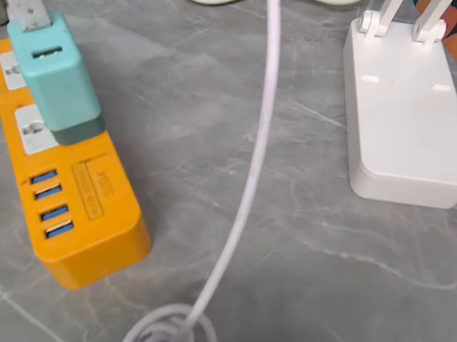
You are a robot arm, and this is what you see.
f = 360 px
- To pick up the teal charger block at x=47, y=52, how wide is it across (millimetres)? A rough figure will do.
- 26 millimeters
- How far away does the teal charger block at x=47, y=52 sit from the point where this was shot (millimetres)? A rough figure will do.
- 159 millimeters
